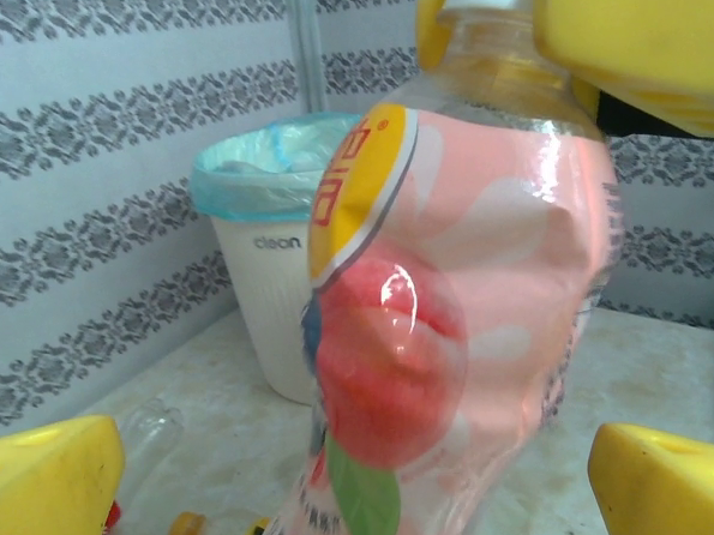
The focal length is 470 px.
The camera's distance to the bin at (265, 281) is greater than its distance to the pink peach label at (456, 317) by 0.410 metres.
The spot at pixel (65, 397) and the bin at (265, 281) are 0.343 metres apart.
The orange cap at (186, 530) and the pink peach label at (456, 317) sit about 0.420 metres from each other.
